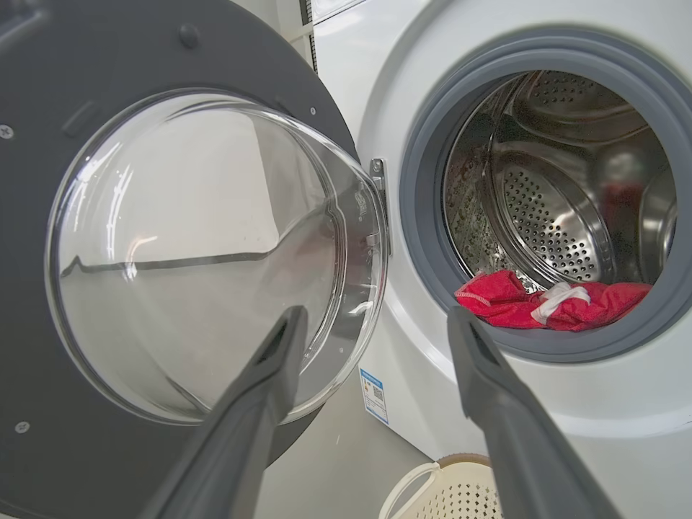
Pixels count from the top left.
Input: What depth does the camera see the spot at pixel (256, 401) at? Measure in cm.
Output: I'd say 7.5 cm.
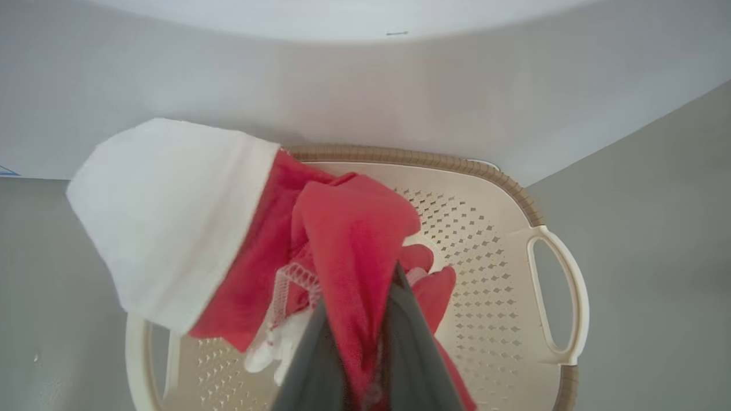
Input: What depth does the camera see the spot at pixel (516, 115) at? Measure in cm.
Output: I'd say 22.0 cm.
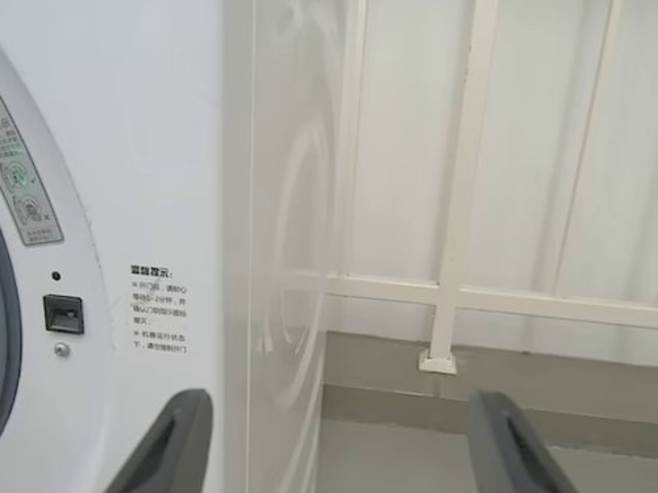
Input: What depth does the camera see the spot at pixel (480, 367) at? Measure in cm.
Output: I'd say 133.1 cm.
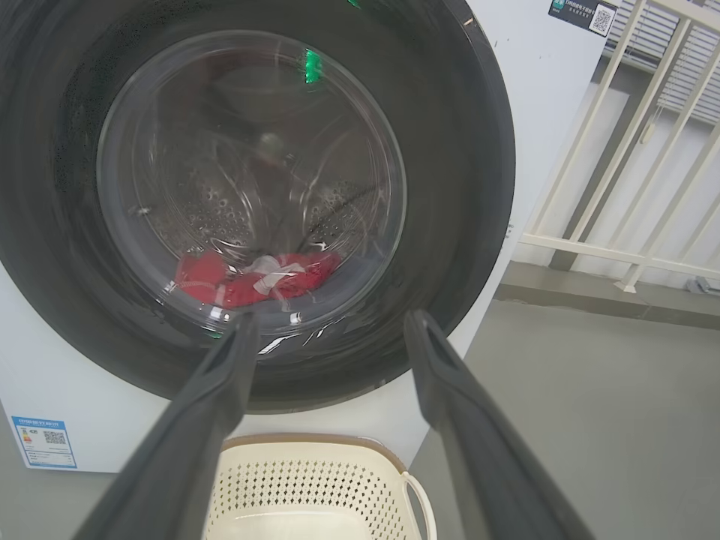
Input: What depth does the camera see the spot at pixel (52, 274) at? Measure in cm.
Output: I'd say 32.6 cm.
